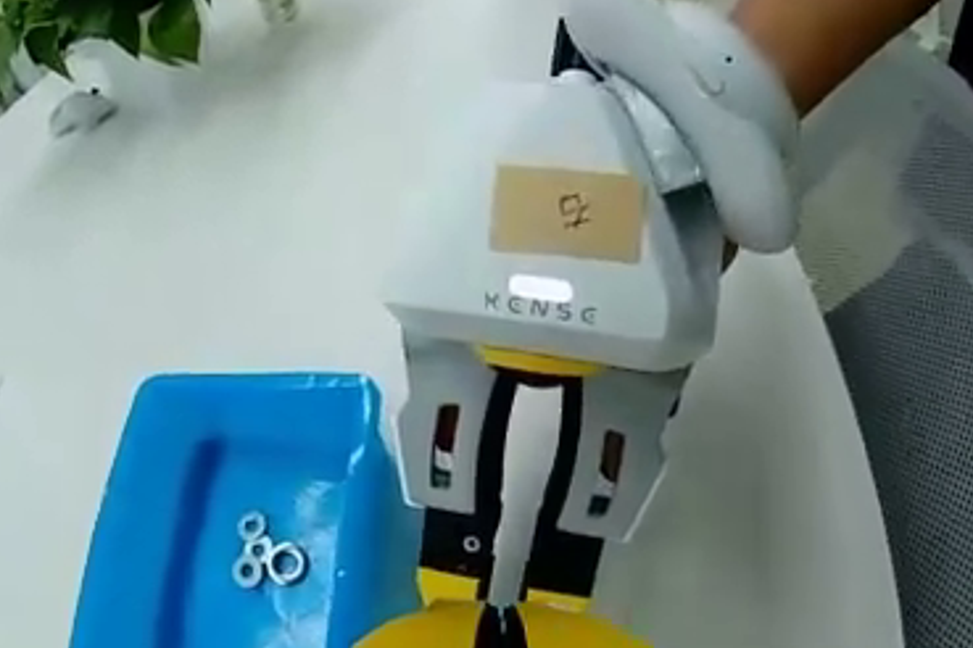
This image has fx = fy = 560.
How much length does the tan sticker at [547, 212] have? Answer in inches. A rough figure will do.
1 inch.
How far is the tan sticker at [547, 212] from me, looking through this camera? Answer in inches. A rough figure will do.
4 inches.
